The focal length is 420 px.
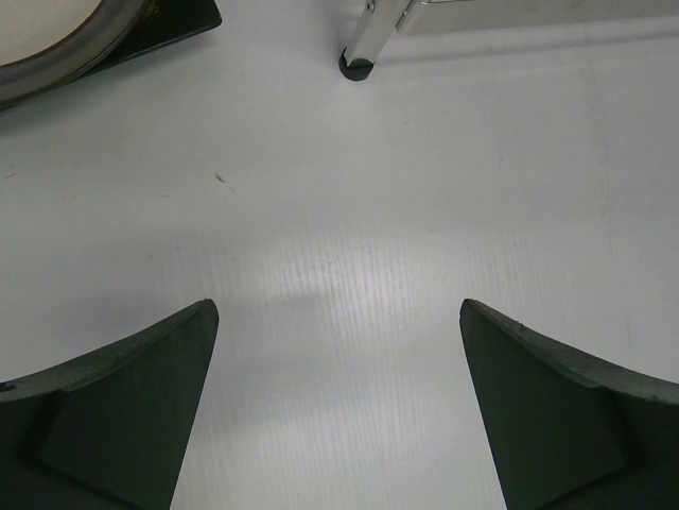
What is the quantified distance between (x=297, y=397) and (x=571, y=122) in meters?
0.297

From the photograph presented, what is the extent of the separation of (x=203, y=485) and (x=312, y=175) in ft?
0.672

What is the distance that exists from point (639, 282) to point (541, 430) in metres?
0.316

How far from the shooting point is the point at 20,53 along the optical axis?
239mm

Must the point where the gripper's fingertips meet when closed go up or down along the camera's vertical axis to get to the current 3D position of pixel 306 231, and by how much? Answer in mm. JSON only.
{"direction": "up", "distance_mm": 37}

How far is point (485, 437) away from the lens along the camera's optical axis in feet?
0.971

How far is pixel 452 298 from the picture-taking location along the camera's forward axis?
296 millimetres

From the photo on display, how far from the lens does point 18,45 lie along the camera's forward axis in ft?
0.786

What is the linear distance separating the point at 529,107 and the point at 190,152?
254mm

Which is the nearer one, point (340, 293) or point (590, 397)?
point (590, 397)

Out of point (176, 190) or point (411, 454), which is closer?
point (176, 190)

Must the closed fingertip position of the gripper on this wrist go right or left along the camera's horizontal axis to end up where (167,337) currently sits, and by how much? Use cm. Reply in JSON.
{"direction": "left", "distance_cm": 4.4}

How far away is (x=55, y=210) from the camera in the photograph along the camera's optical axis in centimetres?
24.1

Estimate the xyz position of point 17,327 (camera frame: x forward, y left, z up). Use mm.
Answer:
(232, 184, -37)

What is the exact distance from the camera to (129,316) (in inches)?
9.70

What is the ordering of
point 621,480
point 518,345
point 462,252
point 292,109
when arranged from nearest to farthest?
point 621,480, point 518,345, point 292,109, point 462,252

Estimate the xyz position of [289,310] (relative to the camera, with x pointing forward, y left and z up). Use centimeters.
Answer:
(26.9, 3.4, -3.2)

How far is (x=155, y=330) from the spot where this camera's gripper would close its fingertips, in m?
0.062

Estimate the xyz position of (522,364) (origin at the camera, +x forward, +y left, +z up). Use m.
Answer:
(0.099, -0.043, -0.025)

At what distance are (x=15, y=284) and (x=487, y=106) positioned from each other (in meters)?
0.332

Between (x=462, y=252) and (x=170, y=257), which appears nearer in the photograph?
(x=170, y=257)

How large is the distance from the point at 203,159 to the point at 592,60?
31.9 centimetres

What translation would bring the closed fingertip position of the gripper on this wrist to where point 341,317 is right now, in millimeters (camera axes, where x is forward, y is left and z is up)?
(127, -1, -20)

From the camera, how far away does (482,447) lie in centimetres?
29.5

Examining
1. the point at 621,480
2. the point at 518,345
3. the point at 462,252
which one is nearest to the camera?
the point at 621,480

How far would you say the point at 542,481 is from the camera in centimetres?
9.0

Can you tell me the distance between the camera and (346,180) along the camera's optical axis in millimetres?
283
